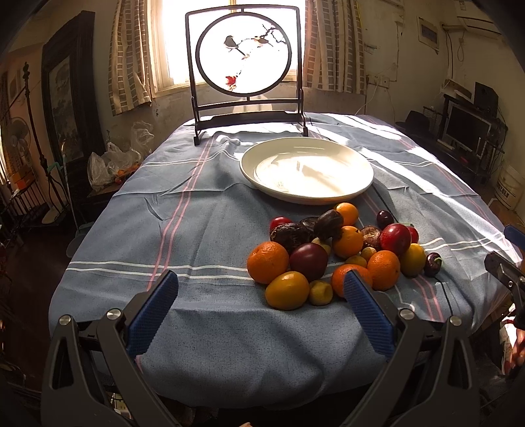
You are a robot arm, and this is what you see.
width across the yellow fruit at (288, 291) - 0.04 metres.
nearest pick (the white plate, the yellow fruit at (288, 291)) - The yellow fruit.
depth to the red fruit at (396, 239) - 0.18 metres.
